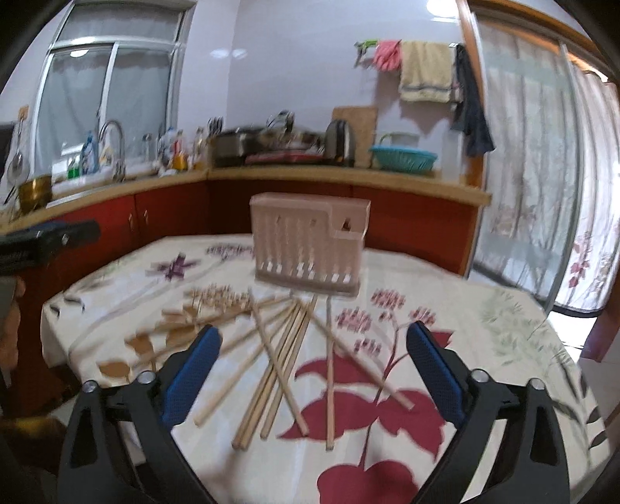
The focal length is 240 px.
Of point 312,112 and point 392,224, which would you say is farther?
point 312,112

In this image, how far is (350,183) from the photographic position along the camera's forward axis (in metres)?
0.674

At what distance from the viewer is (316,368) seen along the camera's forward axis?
246mm

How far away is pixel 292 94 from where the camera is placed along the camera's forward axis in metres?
1.208

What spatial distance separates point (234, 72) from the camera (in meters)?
1.352

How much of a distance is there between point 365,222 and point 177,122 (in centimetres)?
157.9

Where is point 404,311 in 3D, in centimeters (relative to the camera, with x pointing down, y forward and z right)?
(7.9, 34.8, 14.4)

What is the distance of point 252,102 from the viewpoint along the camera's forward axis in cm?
137.0

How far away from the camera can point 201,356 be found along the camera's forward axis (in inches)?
3.52

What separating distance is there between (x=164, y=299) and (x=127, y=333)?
10.0 cm

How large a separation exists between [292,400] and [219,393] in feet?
0.245

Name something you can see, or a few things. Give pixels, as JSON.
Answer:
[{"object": "curtained sliding door", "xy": [543, 194]}]

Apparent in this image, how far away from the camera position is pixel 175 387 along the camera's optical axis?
2.59 inches

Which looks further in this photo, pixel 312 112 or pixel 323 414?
pixel 312 112

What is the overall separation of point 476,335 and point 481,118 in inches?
38.41

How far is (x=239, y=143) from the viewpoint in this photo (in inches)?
42.20

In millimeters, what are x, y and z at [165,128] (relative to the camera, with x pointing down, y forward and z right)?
(-955, 1272, -1063)

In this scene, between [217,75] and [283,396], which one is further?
[217,75]
